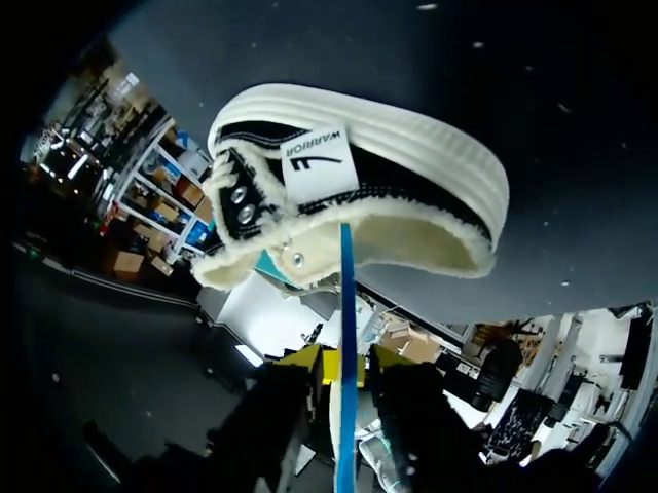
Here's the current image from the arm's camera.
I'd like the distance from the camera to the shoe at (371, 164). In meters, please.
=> 0.088 meters.
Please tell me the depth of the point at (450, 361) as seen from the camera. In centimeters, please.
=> 259.4 centimeters.
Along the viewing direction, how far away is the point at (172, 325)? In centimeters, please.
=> 292.4 centimeters.
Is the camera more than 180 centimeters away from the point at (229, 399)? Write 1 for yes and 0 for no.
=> 1
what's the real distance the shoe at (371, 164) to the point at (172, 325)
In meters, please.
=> 4.410 meters.
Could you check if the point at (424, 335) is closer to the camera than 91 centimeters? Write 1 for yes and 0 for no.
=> 0
